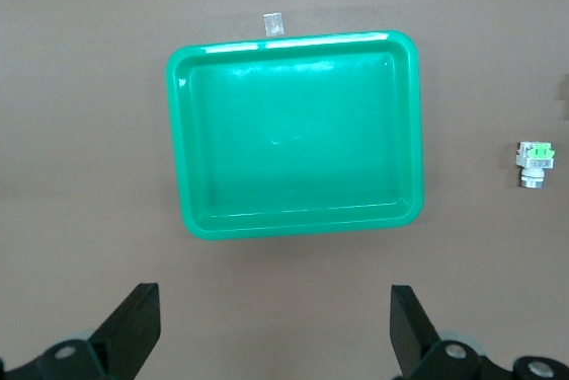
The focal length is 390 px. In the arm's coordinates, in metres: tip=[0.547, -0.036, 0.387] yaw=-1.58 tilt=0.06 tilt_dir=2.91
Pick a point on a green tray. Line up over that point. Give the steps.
Green tray: at (296, 131)
Spot straight below the gripper: (297, 147)
Offset right in the image ≈ -0.001 m
Offset up in the image ≈ 0.024 m
Image right, in the arm's axes = (cos(yaw), sin(yaw)) = (cos(-1.58), sin(-1.58)) = (-0.009, -1.000)
Image up, in the arm's axes = (-sin(yaw), cos(yaw)) = (1.000, -0.009)
Move = offset right × image right + offset up × image up = -0.001 × (-0.009, -1.000) + 0.024 × (1.000, -0.009) = (0.024, 0.001) m
New position = tip + move = (0.547, -0.036) + (0.024, 0.001) = (0.571, -0.035) m
Distance to move = √(0.024² + 0.001²) = 0.024 m
Already lined up (within 0.02 m)? 0.024 ≥ 0.02, so no
